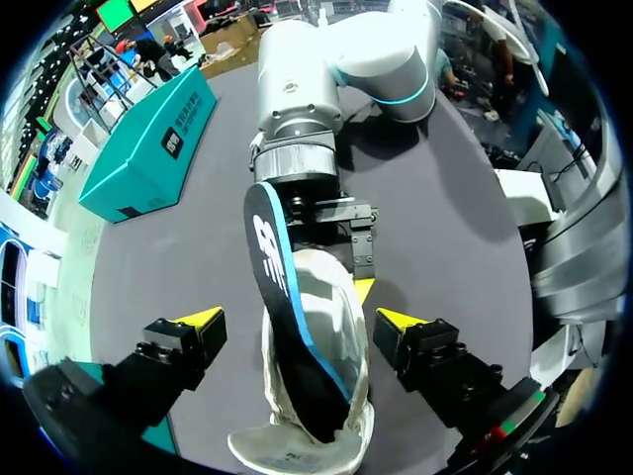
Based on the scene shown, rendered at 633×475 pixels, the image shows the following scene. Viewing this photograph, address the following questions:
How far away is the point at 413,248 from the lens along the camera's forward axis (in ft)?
0.808

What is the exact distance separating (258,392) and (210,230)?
0.254 metres

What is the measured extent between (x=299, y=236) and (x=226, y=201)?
0.152 m

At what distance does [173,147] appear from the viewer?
0.327 metres

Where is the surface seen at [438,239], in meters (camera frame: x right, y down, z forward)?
(0.174, 0.005, 0.243)

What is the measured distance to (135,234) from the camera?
1.158 feet

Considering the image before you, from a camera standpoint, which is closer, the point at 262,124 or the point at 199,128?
the point at 262,124

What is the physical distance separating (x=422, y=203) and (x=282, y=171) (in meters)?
0.223

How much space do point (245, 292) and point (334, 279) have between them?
0.158 meters

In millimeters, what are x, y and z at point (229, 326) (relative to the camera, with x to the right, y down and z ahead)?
(-107, 121, 252)

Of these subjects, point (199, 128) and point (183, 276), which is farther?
point (199, 128)

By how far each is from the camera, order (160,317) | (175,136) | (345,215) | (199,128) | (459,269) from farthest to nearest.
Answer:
(199,128) > (175,136) > (160,317) > (459,269) > (345,215)

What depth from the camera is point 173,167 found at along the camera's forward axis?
0.334 metres

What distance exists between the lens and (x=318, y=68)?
0.577 ft

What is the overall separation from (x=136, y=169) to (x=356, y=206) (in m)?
0.338

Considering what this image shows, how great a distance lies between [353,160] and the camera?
0.311 metres

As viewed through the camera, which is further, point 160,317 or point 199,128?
point 199,128

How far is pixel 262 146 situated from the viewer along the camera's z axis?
0.224m

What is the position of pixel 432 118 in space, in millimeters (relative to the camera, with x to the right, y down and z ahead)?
(252, -241, 322)

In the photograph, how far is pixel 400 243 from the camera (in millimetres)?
252

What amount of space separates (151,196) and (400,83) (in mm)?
439

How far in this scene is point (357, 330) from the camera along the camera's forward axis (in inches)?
5.63

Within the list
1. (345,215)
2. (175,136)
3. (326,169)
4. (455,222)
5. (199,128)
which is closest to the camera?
(326,169)
